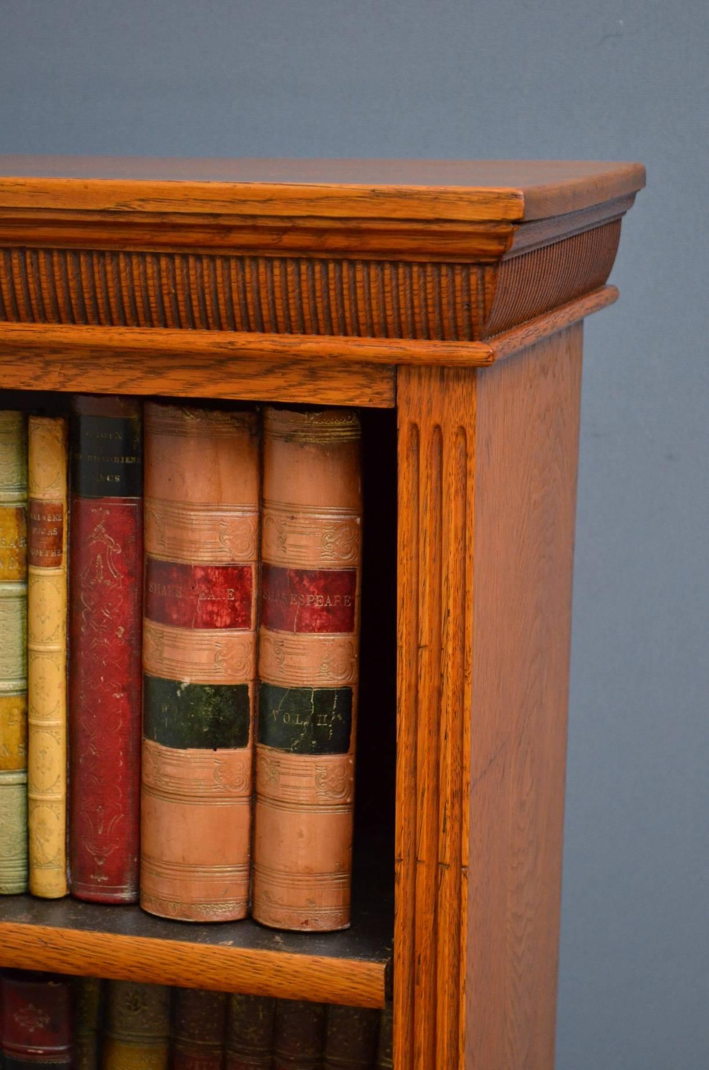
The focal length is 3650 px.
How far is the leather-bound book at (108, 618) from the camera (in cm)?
185.2
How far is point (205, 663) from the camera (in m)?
1.822
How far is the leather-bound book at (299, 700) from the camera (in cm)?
180.9
